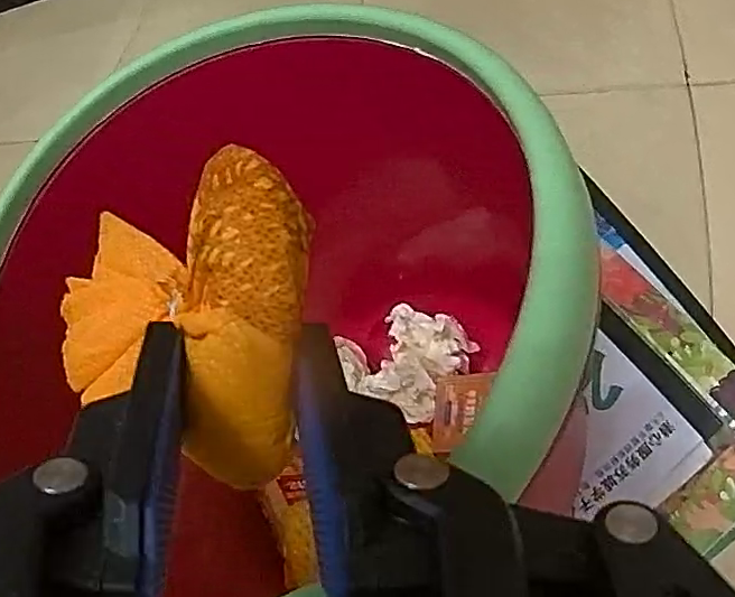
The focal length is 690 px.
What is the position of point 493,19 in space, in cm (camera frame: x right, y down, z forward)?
(19.9, -40.1, 95.4)

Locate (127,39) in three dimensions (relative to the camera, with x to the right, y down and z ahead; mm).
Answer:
(-477, -515, 1251)

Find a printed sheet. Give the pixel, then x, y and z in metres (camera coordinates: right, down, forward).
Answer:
(677, 434), at (0.178, 0.083, 0.363)

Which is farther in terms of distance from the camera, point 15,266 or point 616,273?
point 616,273

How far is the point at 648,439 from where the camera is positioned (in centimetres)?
36.7

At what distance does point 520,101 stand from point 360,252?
8.06 inches

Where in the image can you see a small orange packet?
[465,400]

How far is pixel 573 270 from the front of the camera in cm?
15.9

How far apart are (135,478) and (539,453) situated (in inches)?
3.76

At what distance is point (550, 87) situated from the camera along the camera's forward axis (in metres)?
0.87

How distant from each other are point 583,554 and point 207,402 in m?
0.06

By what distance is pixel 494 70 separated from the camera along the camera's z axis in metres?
0.20

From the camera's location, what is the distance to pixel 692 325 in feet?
1.32

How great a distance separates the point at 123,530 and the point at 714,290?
0.73 meters

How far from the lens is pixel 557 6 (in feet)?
3.04

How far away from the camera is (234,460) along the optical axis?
11.4 cm

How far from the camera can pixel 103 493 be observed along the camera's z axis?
3.06 inches

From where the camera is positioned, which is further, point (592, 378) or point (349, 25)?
point (592, 378)

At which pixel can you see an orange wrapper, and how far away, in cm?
[241,309], 11.8 cm

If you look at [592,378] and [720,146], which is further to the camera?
[720,146]
